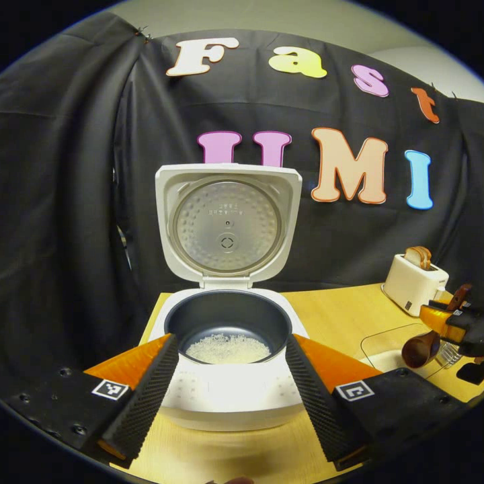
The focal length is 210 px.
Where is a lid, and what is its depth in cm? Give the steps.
Location: (226, 202)
Opposite edges: (158, 225), (294, 225)
Span in the image = 294 - 158 = 136 px
True span ≈ 22.4 cm
Distance from the camera = focal length * true span / span in the image = 210 * 22.4 / 136 = 34.6 cm
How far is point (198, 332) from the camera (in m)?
0.381
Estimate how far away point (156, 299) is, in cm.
72.3
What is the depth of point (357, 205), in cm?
66.1
